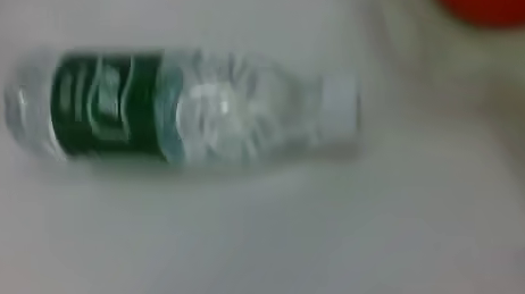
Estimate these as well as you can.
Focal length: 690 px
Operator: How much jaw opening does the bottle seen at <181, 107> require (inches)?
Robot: Approx. 2.3 inches.
